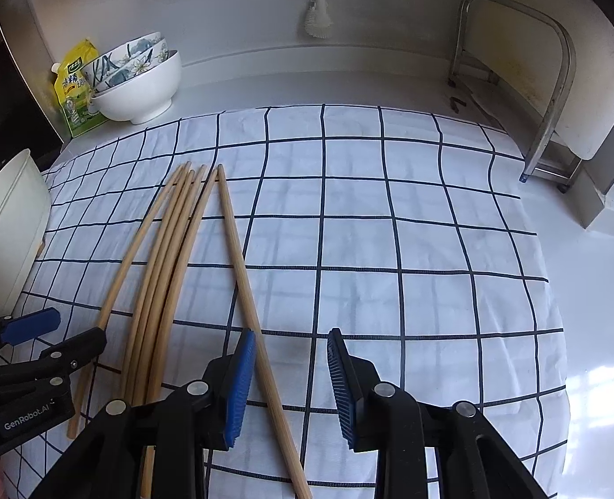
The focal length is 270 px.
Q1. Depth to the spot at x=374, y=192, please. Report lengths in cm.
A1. 18.9 centimetres

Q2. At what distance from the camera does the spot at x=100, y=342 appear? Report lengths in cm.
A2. 13.0 centimetres

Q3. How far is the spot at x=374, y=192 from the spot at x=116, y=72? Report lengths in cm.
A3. 31.6 centimetres

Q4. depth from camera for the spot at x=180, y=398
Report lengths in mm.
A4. 66 millimetres

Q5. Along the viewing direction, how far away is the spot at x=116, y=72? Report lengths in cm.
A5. 20.9 centimetres

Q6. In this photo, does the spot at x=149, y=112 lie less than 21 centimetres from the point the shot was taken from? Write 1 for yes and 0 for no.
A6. 0

